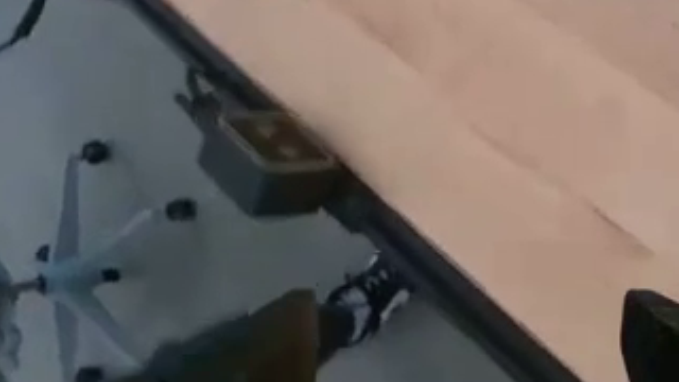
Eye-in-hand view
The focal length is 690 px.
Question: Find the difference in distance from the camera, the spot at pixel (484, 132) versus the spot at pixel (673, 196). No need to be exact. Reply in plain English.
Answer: 49 mm behind.

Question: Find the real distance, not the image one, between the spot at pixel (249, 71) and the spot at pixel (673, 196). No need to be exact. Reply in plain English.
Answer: Roughly 225 mm.

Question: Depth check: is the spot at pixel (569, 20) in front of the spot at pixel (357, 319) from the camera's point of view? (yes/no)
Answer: Yes.

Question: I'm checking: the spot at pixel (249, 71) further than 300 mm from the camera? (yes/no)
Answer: Yes.

